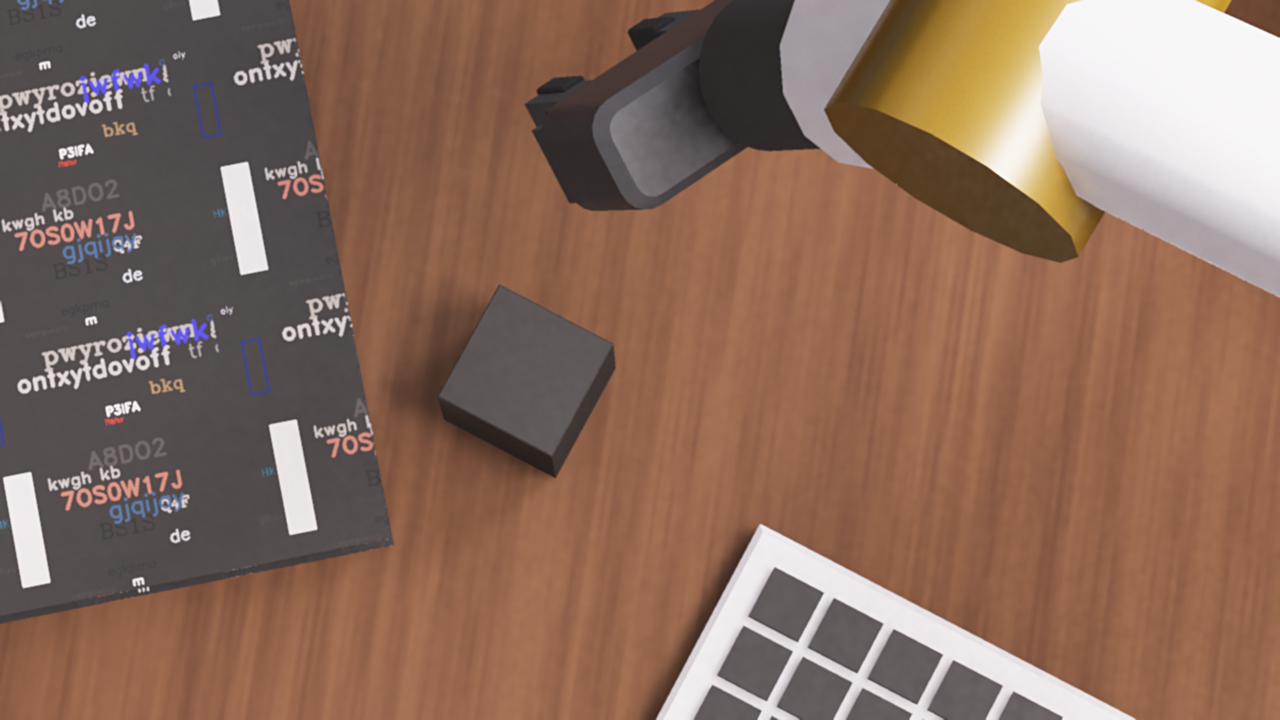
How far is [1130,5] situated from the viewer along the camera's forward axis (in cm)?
108.1

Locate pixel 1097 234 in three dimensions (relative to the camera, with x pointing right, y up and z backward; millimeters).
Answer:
(133, 36, -1409)

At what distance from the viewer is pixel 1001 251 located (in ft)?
4.620

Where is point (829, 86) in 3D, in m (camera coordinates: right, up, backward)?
(0.045, 0.065, -1.148)

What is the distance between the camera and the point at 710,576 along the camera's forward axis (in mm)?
1391

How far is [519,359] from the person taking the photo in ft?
4.482

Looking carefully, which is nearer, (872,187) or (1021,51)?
(1021,51)

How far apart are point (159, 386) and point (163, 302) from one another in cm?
2.5

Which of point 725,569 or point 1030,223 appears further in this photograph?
point 725,569

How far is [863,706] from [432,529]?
13.5 centimetres

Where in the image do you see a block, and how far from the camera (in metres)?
[527,381], 1.365 metres

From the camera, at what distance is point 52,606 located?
139.1 centimetres

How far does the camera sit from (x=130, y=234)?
1.399m

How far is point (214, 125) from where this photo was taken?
4.608 feet

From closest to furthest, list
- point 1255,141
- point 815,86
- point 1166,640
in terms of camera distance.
point 1255,141
point 815,86
point 1166,640

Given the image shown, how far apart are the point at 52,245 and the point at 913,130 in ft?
1.275

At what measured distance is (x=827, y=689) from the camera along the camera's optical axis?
1.367 m

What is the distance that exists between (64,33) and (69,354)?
0.313ft
